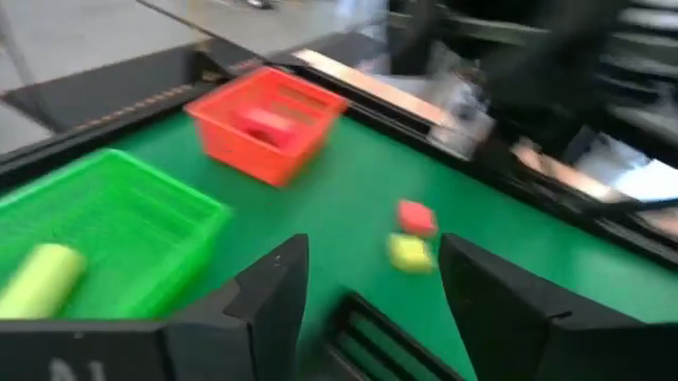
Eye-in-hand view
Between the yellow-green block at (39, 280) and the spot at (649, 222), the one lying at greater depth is the spot at (649, 222).
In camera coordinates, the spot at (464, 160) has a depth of 17.7 in.
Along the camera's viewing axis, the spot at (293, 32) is 119.9 in out.
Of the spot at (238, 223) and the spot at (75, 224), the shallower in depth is the spot at (75, 224).
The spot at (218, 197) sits 13.0 in from the camera.
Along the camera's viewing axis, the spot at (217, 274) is 10.6 in out.
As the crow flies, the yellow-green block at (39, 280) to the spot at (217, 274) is 4.2 in.
